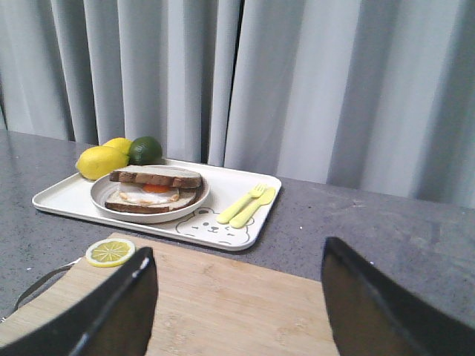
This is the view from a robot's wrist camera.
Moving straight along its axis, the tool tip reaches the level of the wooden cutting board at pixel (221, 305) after 0.22m.
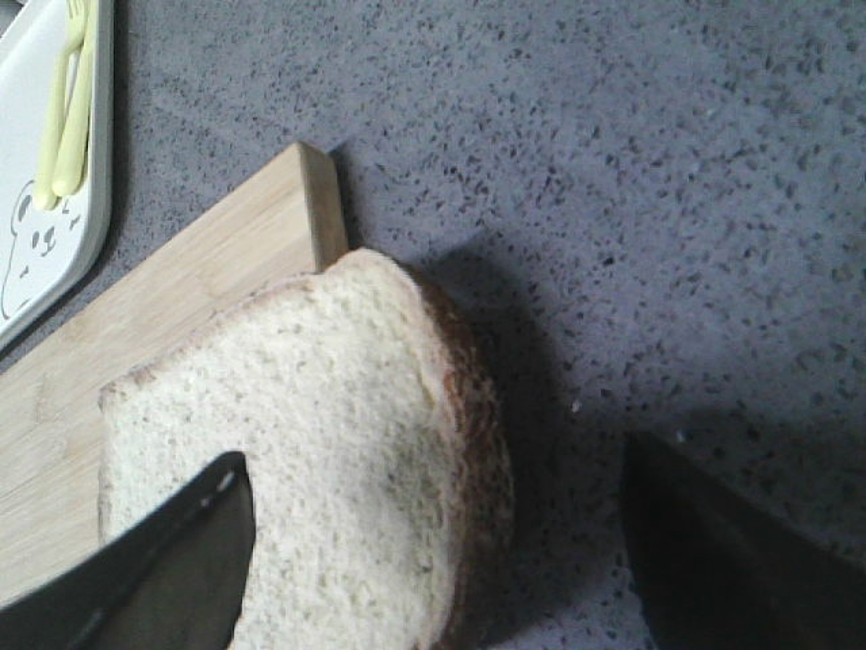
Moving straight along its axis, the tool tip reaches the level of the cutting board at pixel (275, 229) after 0.12m.
